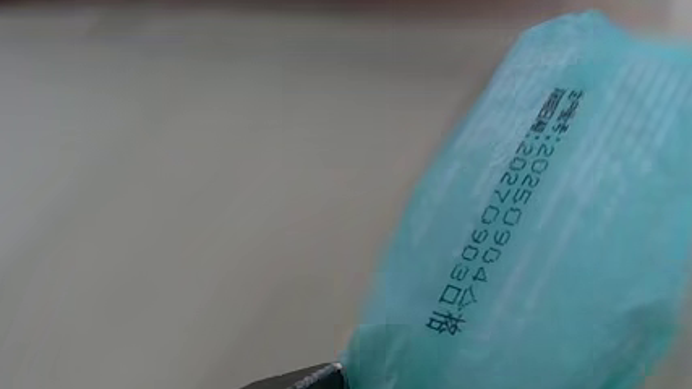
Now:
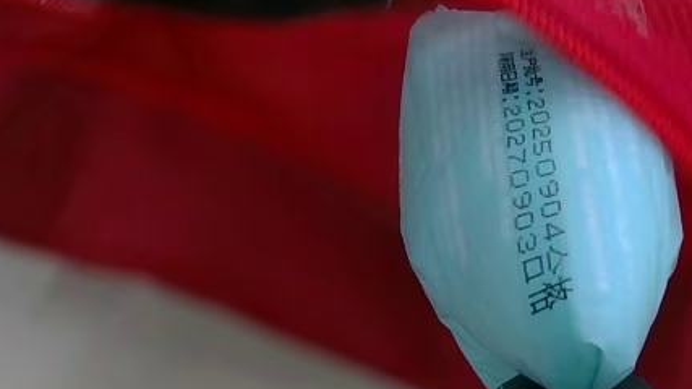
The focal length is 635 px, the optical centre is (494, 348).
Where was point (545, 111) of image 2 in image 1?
moved
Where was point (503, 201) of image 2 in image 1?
moved
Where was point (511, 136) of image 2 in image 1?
moved
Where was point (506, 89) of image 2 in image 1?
moved
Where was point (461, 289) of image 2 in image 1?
moved
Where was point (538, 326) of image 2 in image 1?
moved
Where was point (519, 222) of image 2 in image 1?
moved
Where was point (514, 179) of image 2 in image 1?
moved
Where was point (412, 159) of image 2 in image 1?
moved
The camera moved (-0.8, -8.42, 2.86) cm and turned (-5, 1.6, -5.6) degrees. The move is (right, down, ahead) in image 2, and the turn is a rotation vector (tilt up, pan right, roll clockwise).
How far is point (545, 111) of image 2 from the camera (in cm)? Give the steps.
Same point in image 1: it moved, so can't triangulate
Depth by eye: about 8.6 cm
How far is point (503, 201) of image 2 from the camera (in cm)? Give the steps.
Same point in image 1: it moved, so can't triangulate
Depth by eye: about 8.3 cm
